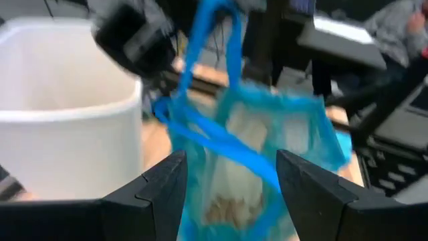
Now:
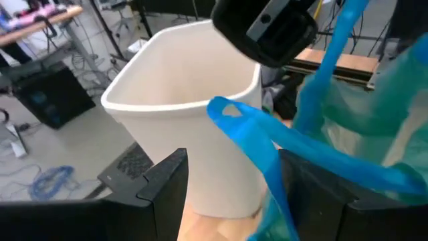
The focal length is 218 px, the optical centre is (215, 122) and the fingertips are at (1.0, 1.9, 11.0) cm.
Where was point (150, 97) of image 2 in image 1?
[10, 103]
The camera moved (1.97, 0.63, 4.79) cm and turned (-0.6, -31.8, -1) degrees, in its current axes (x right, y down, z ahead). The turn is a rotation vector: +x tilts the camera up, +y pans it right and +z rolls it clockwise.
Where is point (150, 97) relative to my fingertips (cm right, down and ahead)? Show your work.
Match in image 1: (10, 103)
Lens distortion: small, but the parallax is too slight for a reliable depth
Depth by eye ~ 33.9 cm
Right of the camera = (x - centre x) * depth / focal length = (150 - 215) * 33.9 / 218 = -10.1 cm
Down from the camera = (y - centre y) * depth / focal length = (97 - 122) * 33.9 / 218 = -3.9 cm
From the fingertips = (right, down, depth) - fingertips = (-10.1, -3.9, 33.9) - (1.0, 1.9, 11.0) = (-11.1, -5.8, 22.9) cm
If I closed now, would that point be between the fingertips? no
